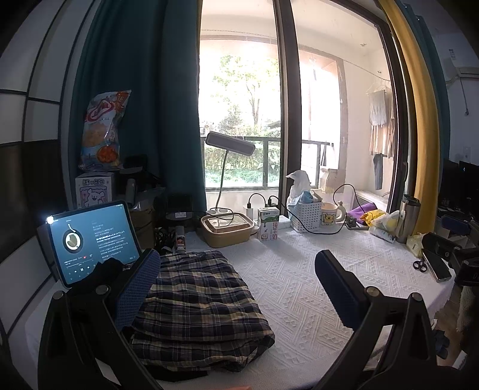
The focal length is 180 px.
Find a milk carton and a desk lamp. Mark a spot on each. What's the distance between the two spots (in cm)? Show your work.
Milk carton: at (268, 223), depth ≈ 58.3 cm
Desk lamp: at (230, 144), depth ≈ 53.8 cm
Offset in the image plane ≈ 27.3 cm
Depth offset = 58.3 - 53.8 = 4.5 cm
Total distance = √(offset in the image plane² + depth offset²) = √(27.3² + 4.5²) = 27.7 cm
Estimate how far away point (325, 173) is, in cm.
223.8
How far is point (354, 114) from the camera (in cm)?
185.7
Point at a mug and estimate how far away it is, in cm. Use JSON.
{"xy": [331, 214], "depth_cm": 63.9}
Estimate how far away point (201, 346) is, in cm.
20.7
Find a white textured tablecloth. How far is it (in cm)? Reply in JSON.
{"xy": [299, 285], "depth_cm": 37.9}
